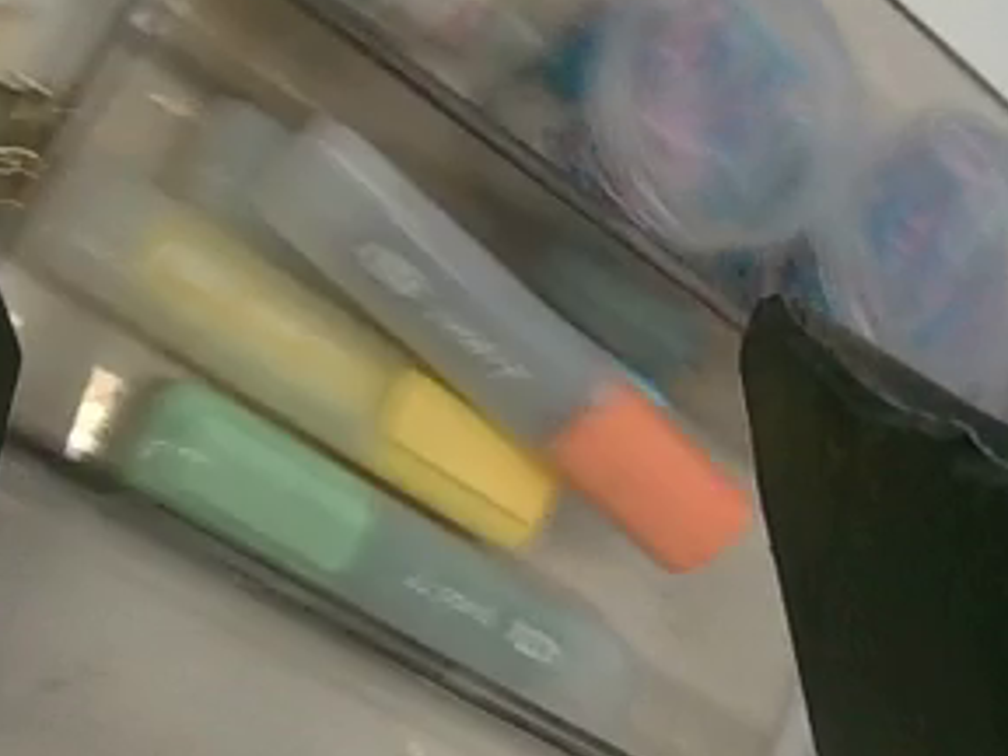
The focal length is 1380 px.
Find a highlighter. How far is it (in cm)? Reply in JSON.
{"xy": [145, 257], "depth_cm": 24.8}
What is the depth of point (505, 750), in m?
0.284
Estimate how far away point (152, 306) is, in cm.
24.7
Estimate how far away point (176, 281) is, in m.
0.246
